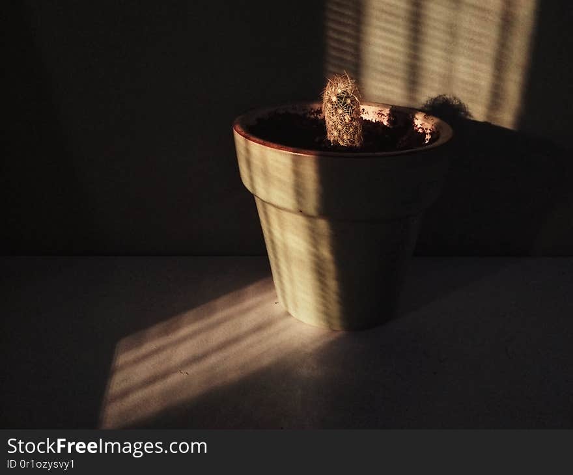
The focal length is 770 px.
Tell me whether the pot lip at column 303, row 151 is closer to the camera than the spot at pixel column 463, row 313.

yes

Relative to the camera, is the spot at pixel column 329, row 201 nearer than the spot at pixel column 230, row 235?

yes

In this image, which is closer: the spot at pixel column 28, row 108 or the terracotta pot at column 340, row 218? Reply in plain English.

The terracotta pot at column 340, row 218 is the nearer one.

depth from camera for the small cactus at column 342, row 111
Reply in plain English.

37.8 cm from the camera.

